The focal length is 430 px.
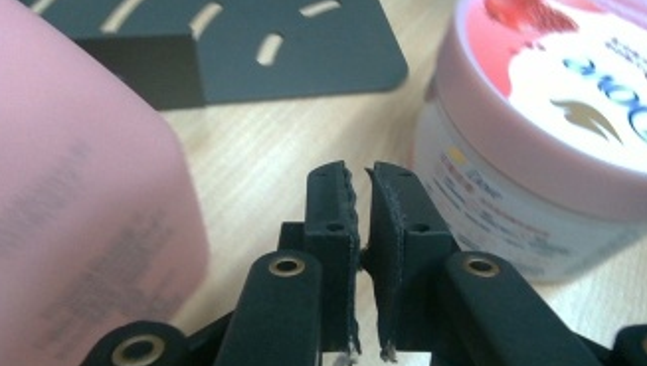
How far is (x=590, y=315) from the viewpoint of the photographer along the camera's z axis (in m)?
0.155

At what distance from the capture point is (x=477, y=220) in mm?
141

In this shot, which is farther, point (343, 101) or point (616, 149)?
point (343, 101)

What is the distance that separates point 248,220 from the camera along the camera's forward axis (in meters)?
0.163

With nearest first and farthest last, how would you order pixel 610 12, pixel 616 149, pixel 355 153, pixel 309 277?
1. pixel 309 277
2. pixel 616 149
3. pixel 610 12
4. pixel 355 153

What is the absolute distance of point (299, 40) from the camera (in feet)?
0.726

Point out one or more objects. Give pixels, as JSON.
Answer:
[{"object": "bottle", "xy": [28, 194]}]

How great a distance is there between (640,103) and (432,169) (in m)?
0.060

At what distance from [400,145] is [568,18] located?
0.079 metres

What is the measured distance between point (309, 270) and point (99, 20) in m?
0.207

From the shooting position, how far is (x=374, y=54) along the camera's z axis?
220 mm

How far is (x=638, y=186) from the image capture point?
0.104 m

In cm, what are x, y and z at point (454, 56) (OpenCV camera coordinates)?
(3.8, -3.6, 12.4)

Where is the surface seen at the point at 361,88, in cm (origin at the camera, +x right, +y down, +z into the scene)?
(1.8, -4.5, 20.5)

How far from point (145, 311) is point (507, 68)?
0.399 ft

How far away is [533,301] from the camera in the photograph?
62mm

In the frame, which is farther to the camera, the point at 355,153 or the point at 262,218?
the point at 355,153

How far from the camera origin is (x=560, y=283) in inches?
6.34
